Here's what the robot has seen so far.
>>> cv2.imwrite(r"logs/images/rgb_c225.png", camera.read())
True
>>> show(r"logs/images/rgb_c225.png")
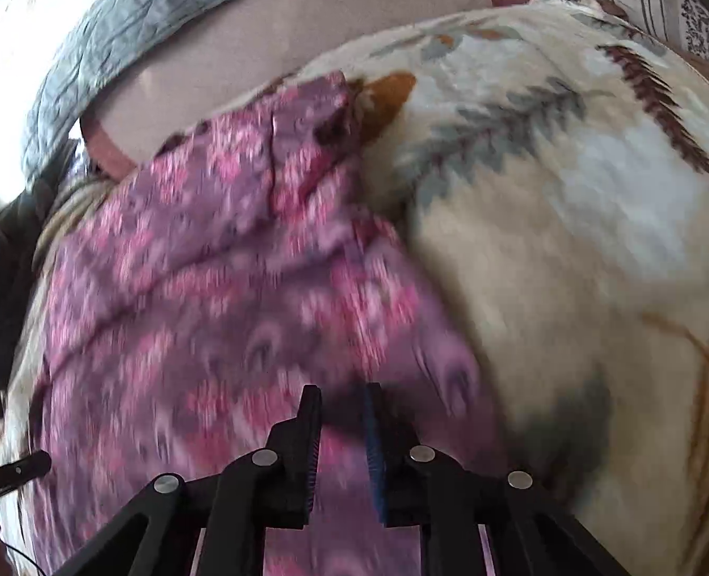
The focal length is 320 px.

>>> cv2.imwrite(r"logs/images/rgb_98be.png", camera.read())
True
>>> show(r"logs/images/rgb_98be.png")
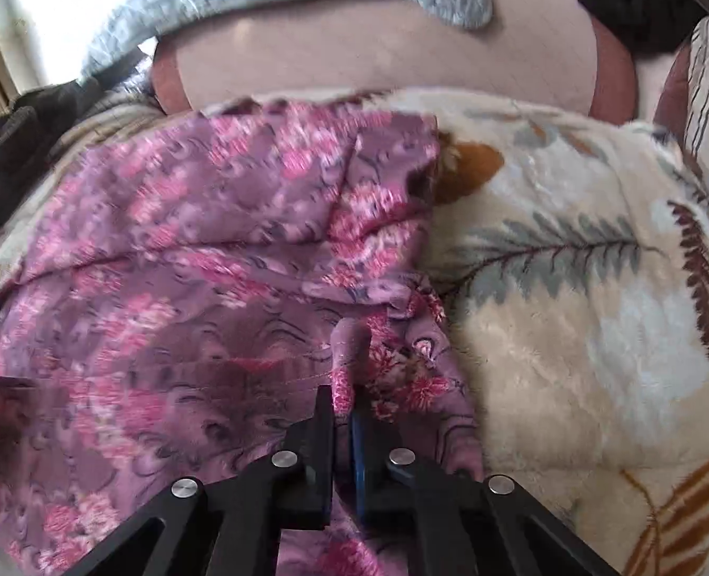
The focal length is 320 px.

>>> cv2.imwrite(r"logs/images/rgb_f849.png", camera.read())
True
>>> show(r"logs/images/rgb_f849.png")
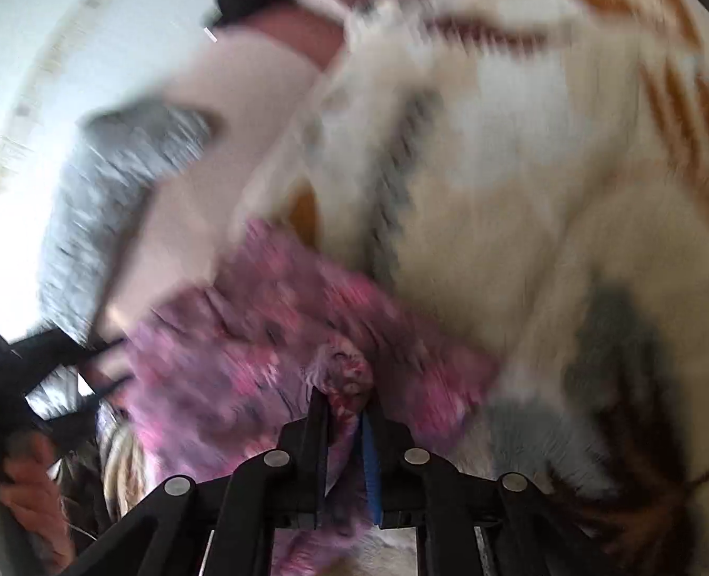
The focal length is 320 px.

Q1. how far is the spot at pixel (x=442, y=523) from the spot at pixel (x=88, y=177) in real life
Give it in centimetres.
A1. about 49.7 centimeters

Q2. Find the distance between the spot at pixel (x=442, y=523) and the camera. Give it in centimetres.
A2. about 5.1 centimeters

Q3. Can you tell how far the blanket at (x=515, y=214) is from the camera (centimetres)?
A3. about 11.2 centimeters

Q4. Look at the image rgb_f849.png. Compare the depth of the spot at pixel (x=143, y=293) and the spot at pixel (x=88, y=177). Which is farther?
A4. the spot at pixel (x=143, y=293)

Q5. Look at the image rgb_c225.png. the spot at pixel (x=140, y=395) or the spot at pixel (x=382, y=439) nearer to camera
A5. the spot at pixel (x=382, y=439)

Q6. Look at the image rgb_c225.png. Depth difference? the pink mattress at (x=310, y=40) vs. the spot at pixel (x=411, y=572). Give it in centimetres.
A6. about 26.4 centimeters

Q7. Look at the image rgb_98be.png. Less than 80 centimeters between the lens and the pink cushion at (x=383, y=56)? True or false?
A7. true

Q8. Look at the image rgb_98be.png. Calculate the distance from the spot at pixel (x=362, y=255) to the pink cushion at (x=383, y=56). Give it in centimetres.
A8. about 34.2 centimeters

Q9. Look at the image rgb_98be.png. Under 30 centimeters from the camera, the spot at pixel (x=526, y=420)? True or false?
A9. true

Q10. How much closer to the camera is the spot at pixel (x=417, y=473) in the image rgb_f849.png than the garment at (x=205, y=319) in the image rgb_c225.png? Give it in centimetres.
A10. 9.5 centimeters

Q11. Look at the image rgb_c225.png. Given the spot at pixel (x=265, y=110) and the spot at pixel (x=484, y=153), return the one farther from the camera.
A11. the spot at pixel (x=265, y=110)

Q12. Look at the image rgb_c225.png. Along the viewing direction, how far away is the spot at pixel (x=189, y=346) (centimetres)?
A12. about 15.4 centimeters

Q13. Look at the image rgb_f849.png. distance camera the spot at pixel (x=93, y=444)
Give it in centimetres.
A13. about 47.7 centimeters

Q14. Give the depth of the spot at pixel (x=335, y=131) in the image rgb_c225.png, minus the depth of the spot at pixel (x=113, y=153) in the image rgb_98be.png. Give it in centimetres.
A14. -8.4 centimeters

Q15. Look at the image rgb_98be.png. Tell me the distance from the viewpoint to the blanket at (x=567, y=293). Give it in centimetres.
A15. about 14.8 centimeters

